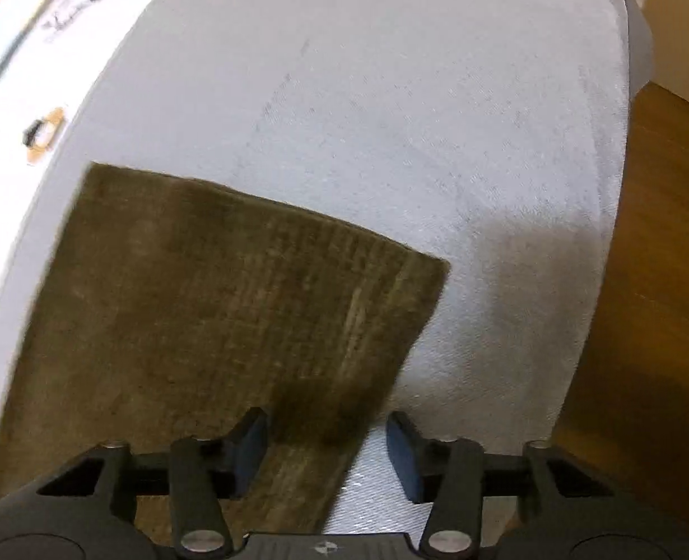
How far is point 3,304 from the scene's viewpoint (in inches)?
10.51

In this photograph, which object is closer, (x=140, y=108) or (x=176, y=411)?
(x=176, y=411)

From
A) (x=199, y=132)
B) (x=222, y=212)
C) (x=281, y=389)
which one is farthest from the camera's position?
(x=199, y=132)

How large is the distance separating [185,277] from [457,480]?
0.557 ft

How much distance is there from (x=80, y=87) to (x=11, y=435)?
1.014ft

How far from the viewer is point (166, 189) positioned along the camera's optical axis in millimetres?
225

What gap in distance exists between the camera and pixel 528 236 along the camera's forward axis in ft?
0.562

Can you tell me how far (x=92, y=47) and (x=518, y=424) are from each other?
1.576 feet

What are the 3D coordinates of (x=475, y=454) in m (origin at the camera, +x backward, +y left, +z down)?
(-0.085, -0.030, 0.038)

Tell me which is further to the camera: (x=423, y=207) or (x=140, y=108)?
(x=140, y=108)

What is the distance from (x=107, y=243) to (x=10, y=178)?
21.9cm

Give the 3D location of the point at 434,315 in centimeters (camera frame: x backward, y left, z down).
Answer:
(-17.3, -3.8, 1.5)

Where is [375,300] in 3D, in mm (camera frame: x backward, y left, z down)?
(-178, -13, 8)

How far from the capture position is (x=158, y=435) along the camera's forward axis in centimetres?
18.7

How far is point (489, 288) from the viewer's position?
170 mm

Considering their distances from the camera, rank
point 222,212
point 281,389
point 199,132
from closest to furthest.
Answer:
1. point 281,389
2. point 222,212
3. point 199,132

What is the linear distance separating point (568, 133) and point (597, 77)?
0.050 m

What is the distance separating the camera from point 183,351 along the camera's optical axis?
19.3 cm

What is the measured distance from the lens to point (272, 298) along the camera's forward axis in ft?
0.616

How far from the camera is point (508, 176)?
18.0 centimetres

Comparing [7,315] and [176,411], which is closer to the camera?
[176,411]

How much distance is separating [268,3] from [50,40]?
14.14 inches

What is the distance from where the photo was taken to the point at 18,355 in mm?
227
